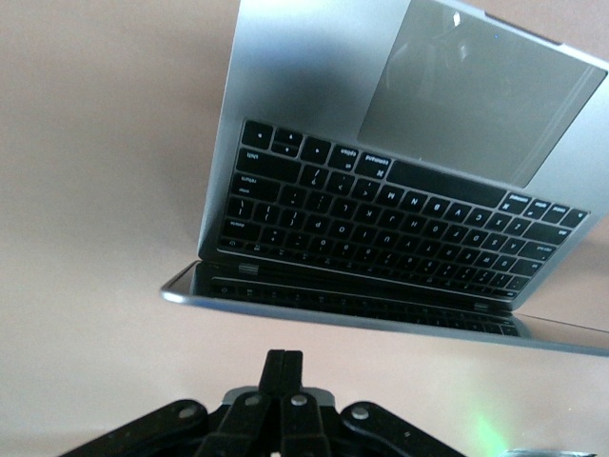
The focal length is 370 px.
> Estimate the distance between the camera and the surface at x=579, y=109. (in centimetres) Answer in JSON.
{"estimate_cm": 23.6}
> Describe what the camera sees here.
An open silver laptop with black keys sits upside down in the view on a plain, pale pinkish-beige surface. The black gripper reaches in from the bottom edge, near the laptop's screen side. There is a green glow on the surface at the lower right, next to part of a shiny object.
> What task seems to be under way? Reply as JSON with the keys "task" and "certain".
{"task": "possibly closing or adjusting the screen of a laptop", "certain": false}
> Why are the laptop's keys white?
The laptop's keys are actually black, with light lettering.
